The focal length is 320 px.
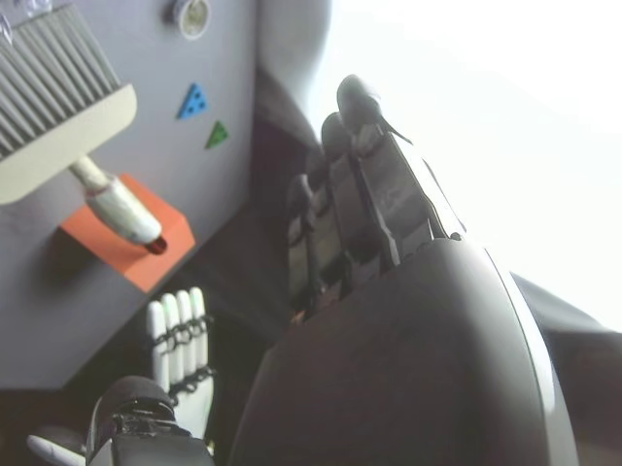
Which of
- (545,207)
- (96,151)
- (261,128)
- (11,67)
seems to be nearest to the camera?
(11,67)

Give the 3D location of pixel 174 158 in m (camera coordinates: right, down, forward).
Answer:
(-0.244, -0.138, 0.494)

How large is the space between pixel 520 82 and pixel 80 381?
0.923m

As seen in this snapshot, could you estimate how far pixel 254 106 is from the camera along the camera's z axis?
1.989ft

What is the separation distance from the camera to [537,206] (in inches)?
19.22

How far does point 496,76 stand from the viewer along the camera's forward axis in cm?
39.4

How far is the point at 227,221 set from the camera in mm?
861

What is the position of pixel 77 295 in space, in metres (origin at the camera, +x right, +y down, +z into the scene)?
(-0.399, 0.075, 0.496)

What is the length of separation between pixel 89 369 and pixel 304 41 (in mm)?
759

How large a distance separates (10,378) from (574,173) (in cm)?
87.0

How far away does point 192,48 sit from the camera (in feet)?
1.269

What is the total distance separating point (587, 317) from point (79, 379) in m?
0.987

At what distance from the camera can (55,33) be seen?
9.39 inches

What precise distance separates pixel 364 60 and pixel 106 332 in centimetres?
70.7

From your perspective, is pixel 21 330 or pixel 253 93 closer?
pixel 21 330

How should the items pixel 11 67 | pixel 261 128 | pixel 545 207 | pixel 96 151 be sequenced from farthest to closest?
pixel 261 128 → pixel 545 207 → pixel 96 151 → pixel 11 67

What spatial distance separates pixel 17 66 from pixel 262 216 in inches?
26.55

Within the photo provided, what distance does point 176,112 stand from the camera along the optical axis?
0.433 metres

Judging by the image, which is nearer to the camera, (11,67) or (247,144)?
(11,67)

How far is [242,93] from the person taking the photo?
0.544 m

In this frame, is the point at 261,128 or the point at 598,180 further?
the point at 261,128

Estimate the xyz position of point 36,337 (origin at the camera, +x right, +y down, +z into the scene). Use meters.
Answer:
(-0.444, 0.134, 0.470)

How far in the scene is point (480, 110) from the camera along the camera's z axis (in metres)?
0.432
